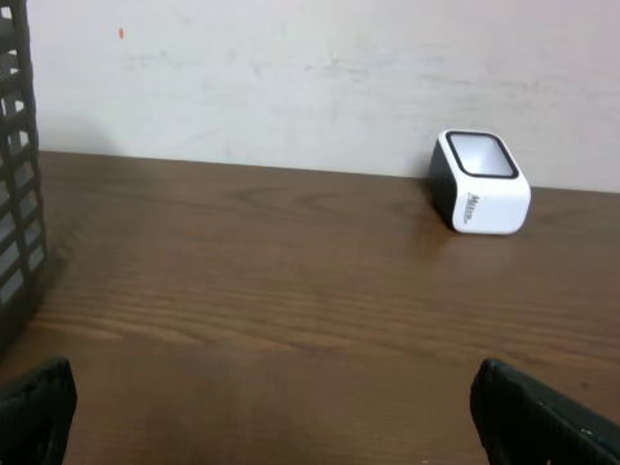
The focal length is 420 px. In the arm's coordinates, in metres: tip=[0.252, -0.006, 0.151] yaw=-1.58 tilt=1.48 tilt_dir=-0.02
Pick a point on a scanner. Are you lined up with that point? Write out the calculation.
Scanner: pixel (481, 182)
Where the gripper would land if it went straight down: below the picture
Offset right in the picture ≈ 0.244 m
Offset up in the picture ≈ 0.361 m
Picture right, in the arm's axes = (cos(yaw), sin(yaw)) = (cos(-1.58), sin(-1.58)) = (-0.009, -1.000)
Picture up, in the arm's axes = (-sin(yaw), cos(yaw)) = (1.000, -0.009)
Move = offset right * picture right + offset up * picture up = 0.244 * (-0.009, -1.000) + 0.361 * (1.000, -0.009) = (0.359, -0.247) m
Goal = tip + move = (0.252, -0.006) + (0.359, -0.247) = (0.611, -0.253) m
Distance to move = sqrt(0.359^2 + (-0.247)^2) = 0.436 m
Lined up (within 0.02 m)? 0.436 >= 0.02, so no
